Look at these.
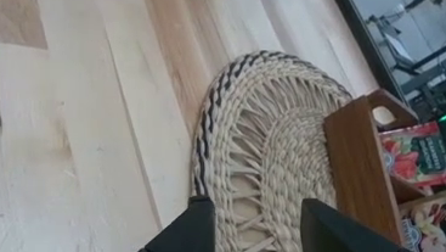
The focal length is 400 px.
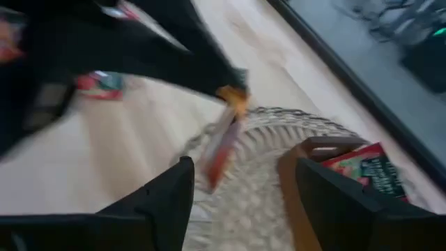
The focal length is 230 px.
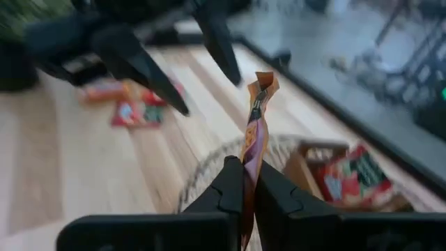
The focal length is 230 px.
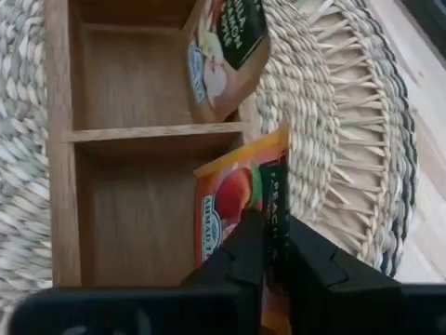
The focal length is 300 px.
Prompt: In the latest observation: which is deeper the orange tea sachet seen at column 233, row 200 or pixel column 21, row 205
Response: That's pixel column 21, row 205.

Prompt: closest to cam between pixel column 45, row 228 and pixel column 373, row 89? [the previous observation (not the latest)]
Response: Pixel column 45, row 228.

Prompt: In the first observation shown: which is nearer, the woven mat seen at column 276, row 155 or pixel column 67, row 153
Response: The closer one is pixel column 67, row 153.

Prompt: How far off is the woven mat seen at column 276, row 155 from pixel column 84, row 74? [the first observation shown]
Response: Just about 16.3 cm.

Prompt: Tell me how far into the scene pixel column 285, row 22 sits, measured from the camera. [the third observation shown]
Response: Around 416.1 cm.

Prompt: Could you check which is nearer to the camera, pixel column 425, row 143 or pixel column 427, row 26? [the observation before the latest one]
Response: Should be pixel column 425, row 143.

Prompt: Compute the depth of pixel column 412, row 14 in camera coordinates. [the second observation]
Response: About 232.8 cm.

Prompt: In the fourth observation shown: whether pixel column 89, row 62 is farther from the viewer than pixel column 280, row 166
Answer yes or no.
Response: yes

